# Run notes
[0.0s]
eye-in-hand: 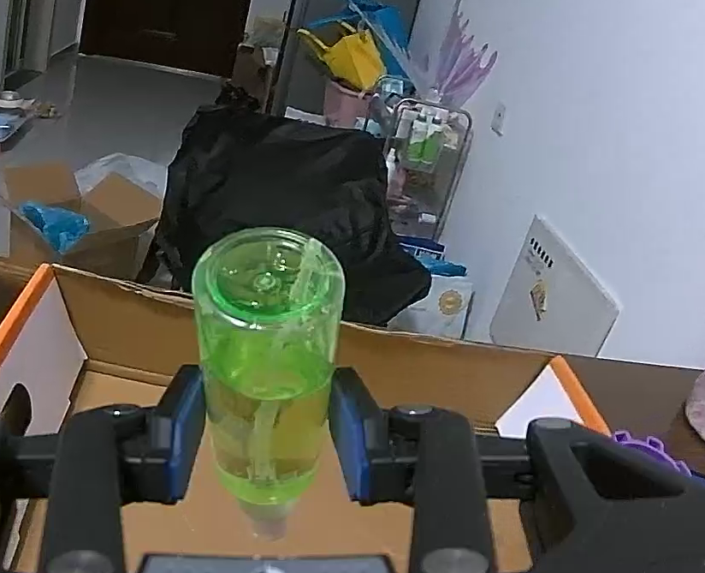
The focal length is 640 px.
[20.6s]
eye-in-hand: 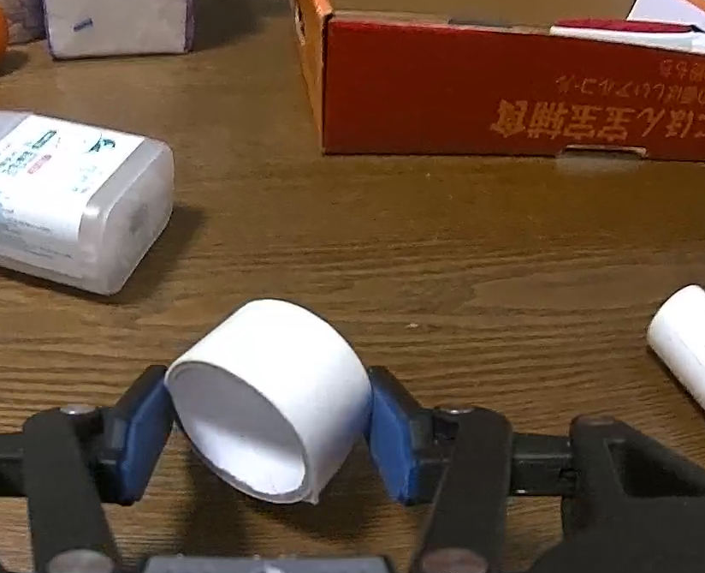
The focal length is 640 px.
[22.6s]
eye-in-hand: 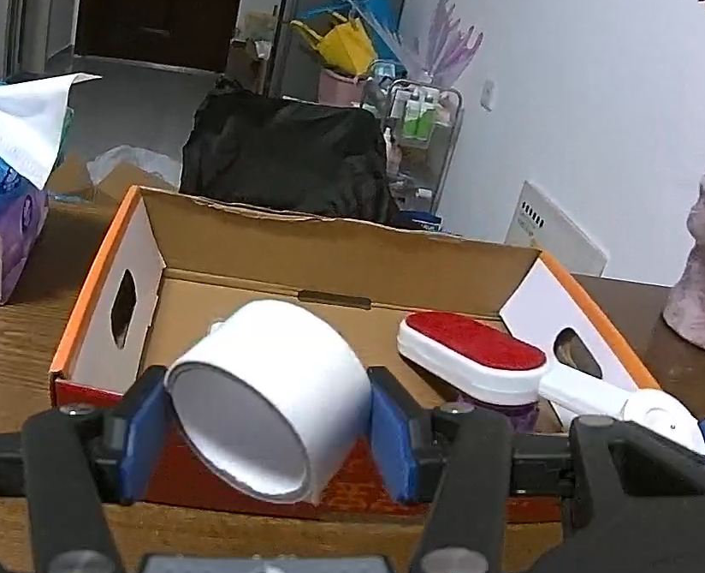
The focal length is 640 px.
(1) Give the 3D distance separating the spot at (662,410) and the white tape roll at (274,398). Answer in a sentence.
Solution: The direct distance between the spot at (662,410) and the white tape roll at (274,398) works out to 0.5 ft.
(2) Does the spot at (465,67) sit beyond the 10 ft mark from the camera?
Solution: No
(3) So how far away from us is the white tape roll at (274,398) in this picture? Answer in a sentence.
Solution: From where the picture was taken, the white tape roll at (274,398) is about 0.4 ft away.
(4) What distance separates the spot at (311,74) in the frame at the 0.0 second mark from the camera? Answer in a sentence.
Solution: From the lens, the spot at (311,74) in the frame at the 0.0 second mark is about 9.0 ft away.
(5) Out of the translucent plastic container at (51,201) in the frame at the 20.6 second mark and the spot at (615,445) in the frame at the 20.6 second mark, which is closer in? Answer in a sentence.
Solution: Comparing the translucent plastic container at (51,201) in the frame at the 20.6 second mark and the spot at (615,445) in the frame at the 20.6 second mark, the smaller distance from the camera belongs to the spot at (615,445) in the frame at the 20.6 second mark.
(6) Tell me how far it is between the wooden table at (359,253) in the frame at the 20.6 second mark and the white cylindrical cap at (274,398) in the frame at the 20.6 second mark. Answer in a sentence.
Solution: A straight line from the wooden table at (359,253) in the frame at the 20.6 second mark to the white cylindrical cap at (274,398) in the frame at the 20.6 second mark would be 0.5 ft long.
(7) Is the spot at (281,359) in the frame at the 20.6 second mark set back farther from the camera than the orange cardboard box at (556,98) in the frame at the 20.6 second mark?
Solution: No
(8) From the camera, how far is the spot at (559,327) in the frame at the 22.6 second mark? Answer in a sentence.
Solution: The distance between the lens and the spot at (559,327) in the frame at the 22.6 second mark is 1.5 ft.
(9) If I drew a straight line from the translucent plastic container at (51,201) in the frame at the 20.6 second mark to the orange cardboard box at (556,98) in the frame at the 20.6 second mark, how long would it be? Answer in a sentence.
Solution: The 3D distance between the translucent plastic container at (51,201) in the frame at the 20.6 second mark and the orange cardboard box at (556,98) in the frame at the 20.6 second mark comes to 0.8 ft.
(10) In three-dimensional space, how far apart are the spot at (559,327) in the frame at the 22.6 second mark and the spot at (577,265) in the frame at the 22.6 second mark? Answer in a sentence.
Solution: As the crow flies, the spot at (559,327) in the frame at the 22.6 second mark to the spot at (577,265) in the frame at the 22.6 second mark is 2.9 ft.
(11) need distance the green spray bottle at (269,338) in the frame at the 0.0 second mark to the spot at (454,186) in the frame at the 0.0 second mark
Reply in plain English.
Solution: Straight-line distance, the green spray bottle at (269,338) in the frame at the 0.0 second mark to the spot at (454,186) in the frame at the 0.0 second mark: 6.3 ft.
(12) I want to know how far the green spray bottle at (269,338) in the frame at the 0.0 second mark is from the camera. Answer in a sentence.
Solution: The estimated depth of the green spray bottle at (269,338) in the frame at the 0.0 second mark from the camera is 0.4 ft.
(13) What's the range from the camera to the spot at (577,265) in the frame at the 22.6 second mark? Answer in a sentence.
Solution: The camera sees the spot at (577,265) in the frame at the 22.6 second mark at a depth of 4.3 ft.
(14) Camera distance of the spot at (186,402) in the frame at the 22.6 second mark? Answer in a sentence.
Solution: The depth at the spot at (186,402) in the frame at the 22.6 second mark is 0.5 ft.
